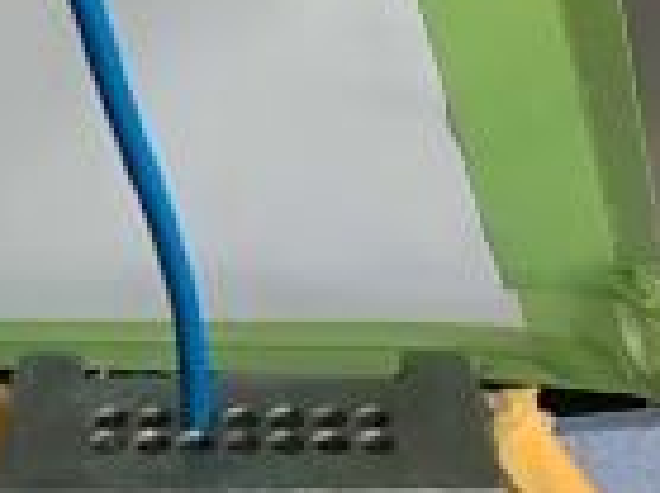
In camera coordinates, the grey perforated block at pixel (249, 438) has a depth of 4.9in.
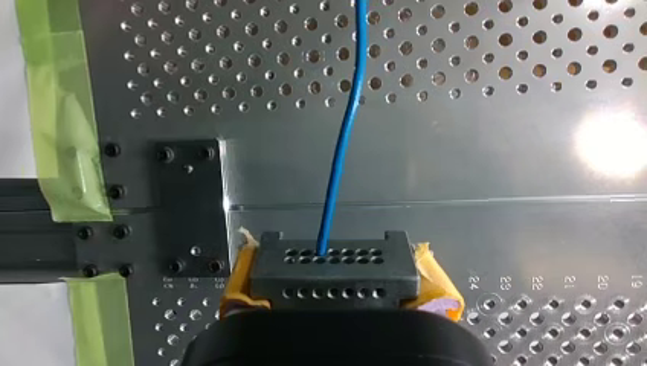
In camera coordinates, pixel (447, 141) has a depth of 11.7in.
